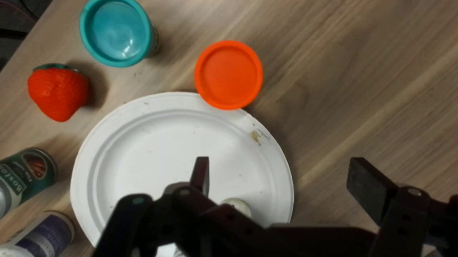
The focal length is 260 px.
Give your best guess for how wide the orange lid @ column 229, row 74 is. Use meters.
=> 0.050 meters
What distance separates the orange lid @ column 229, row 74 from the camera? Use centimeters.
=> 19.5 centimeters
